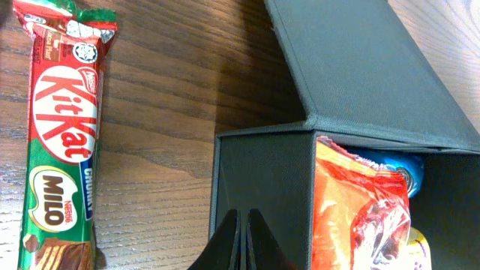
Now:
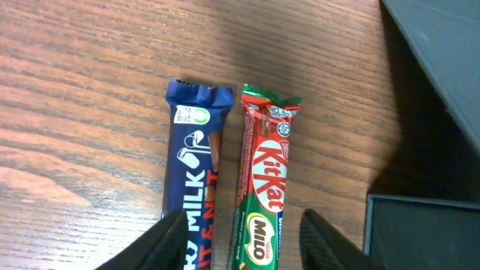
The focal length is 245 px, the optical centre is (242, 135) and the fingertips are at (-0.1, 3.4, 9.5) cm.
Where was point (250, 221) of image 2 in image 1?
[35, 178]
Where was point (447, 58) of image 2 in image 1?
out of view
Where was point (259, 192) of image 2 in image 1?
[48, 138]
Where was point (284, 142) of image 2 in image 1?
[86, 69]
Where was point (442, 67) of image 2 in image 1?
out of view
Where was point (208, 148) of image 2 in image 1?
out of view
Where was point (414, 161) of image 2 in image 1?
[266, 97]
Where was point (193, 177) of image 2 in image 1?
out of view
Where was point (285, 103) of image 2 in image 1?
[88, 18]
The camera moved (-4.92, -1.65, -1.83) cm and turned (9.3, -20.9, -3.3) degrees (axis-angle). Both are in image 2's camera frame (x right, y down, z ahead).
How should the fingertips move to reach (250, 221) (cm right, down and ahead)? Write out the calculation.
In image 1: (35, 178)
Lens distortion: small
With the camera's turn undone = (35, 178) rotated by (-9.3, 20.9, 3.3) degrees = (150, 200)
Parallax in x = 150 - 250 = -100 px
Pixels from centre = 150 - 242 = -92 px
Depth = (focal length * move right - pixels from centre * move ahead) / parallax = (245 * (-4.92) - (-92) * (-1.83)) / (-100) = (-1205.4 - 168.36) / (-100) = -1373.76 / (-100) = 13.7 cm
Right of the camera = (x - centre x) * depth / focal length = (250 - 242) * 13.7 / 245 = 0.4 cm
Down from the camera = (y - centre y) * depth / focal length = (221 - 135) * 13.7 / 245 = 4.8 cm
From the fingertips = (right, down, depth) - fingertips = (0.4, 4.8, 13.7) - (-0.1, 3.4, 9.5) = (0.5, 1.4, 4.2) cm
Would the fingertips close on that exact spot? no
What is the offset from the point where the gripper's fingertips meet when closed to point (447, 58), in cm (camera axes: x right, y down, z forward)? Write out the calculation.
In image 1: out of view, so can't triangulate
Depth ~ 16.7 cm
Right of the camera ~ 14.2 cm
Down from the camera ~ -5.4 cm
From the fingertips = (right, down, depth) - fingertips = (14.2, -5.4, 16.7) - (-0.1, 3.4, 9.5) = (14.3, -8.8, 7.2) cm
Would the fingertips close on that exact spot? no
